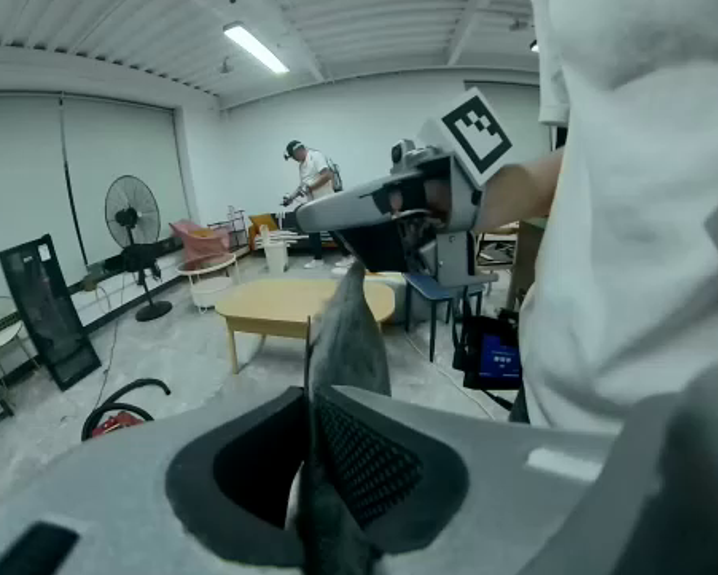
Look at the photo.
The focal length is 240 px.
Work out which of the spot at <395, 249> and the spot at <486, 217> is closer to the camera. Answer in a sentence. The spot at <486, 217> is nearer the lens.
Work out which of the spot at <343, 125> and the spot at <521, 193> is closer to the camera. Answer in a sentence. The spot at <521, 193> is nearer the lens.
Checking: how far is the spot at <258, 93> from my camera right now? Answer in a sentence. The depth is 315 cm.
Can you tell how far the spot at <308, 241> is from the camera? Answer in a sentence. The camera is 356 cm from the spot at <308, 241>.
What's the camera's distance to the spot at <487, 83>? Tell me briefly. Roughly 303 cm.
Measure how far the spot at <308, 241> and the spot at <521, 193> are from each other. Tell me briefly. 355 cm or so.
